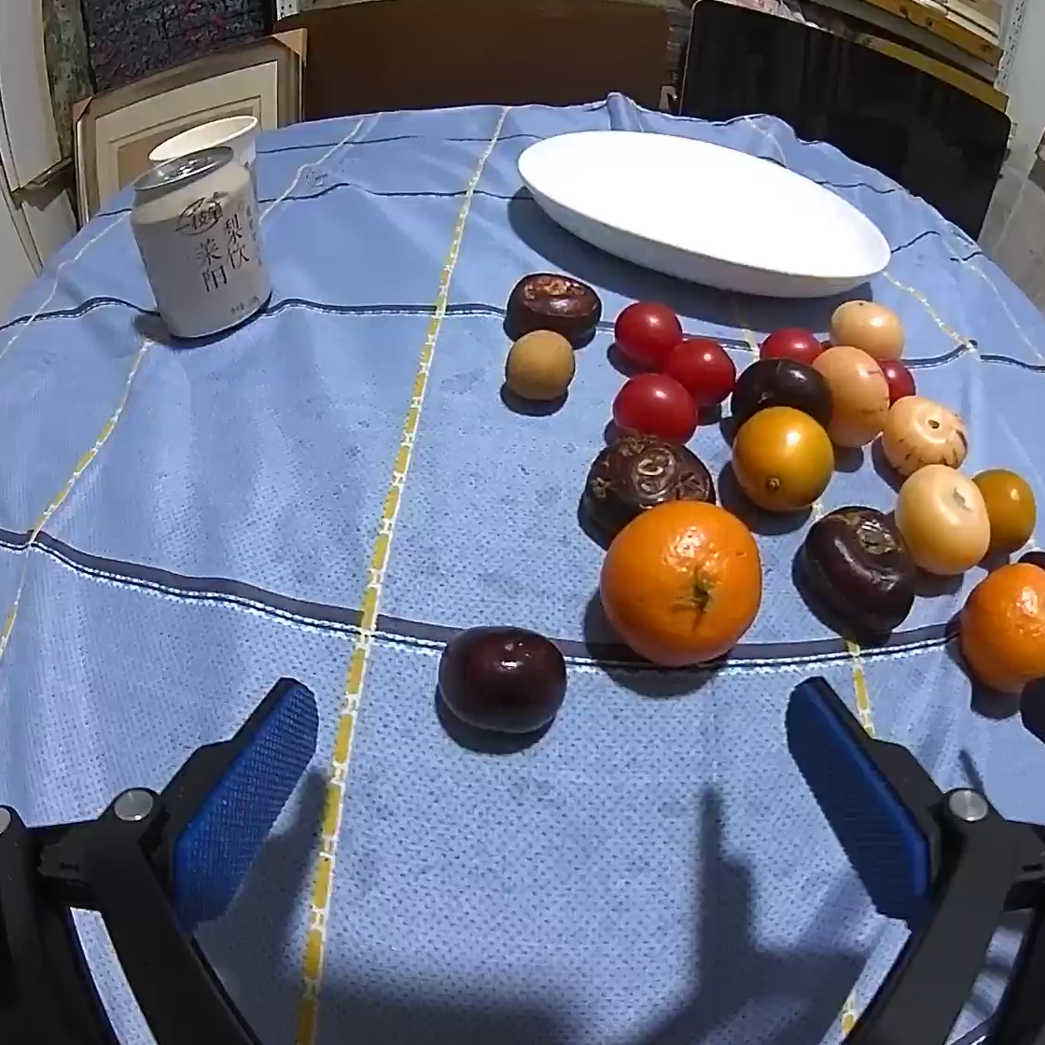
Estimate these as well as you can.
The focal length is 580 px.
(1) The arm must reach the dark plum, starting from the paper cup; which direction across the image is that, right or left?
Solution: Right
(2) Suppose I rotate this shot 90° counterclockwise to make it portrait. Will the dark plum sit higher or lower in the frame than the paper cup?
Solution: Higher
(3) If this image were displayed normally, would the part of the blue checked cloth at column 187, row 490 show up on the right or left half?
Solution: Left
